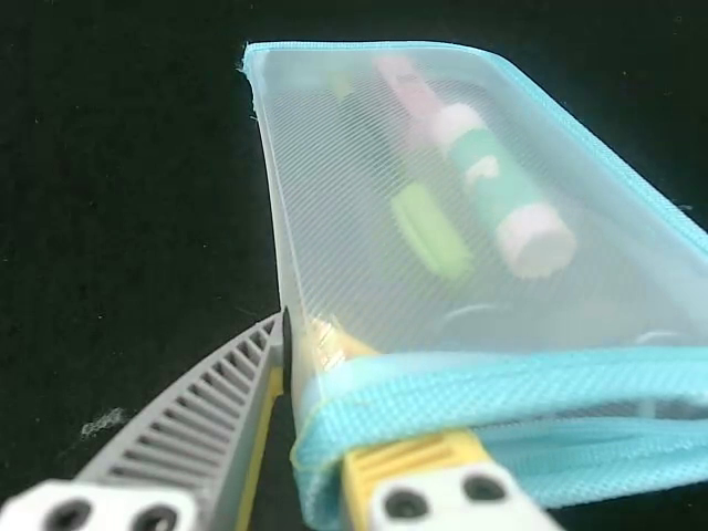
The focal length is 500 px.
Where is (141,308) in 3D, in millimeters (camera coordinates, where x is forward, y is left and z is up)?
(221, 88, -22)

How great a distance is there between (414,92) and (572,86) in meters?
0.089

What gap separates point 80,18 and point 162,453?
0.866ft

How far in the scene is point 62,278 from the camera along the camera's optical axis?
223 millimetres

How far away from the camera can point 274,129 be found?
242 mm

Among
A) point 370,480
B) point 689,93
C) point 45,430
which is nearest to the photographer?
point 370,480

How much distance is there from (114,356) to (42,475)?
5.2 cm

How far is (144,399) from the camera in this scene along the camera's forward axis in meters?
0.210

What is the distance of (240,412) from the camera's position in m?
0.098

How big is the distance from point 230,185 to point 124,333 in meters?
0.082

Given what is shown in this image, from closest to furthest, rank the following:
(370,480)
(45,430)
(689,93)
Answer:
(370,480) → (45,430) → (689,93)

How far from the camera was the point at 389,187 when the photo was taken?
0.749 feet

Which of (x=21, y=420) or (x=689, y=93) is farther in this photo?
(x=689, y=93)

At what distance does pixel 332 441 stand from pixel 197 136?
7.79 inches

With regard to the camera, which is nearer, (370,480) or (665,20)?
(370,480)

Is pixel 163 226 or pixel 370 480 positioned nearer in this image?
pixel 370 480

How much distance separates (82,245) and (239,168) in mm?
79

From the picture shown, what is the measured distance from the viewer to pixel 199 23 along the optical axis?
0.883 ft

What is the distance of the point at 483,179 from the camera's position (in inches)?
9.27

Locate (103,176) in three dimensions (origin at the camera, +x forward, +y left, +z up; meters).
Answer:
(0.238, 0.112, 0.039)

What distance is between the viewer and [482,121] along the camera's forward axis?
0.257 m

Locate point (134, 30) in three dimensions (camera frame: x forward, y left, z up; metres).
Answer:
(0.265, 0.109, 0.120)

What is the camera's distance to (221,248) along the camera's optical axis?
0.231 metres
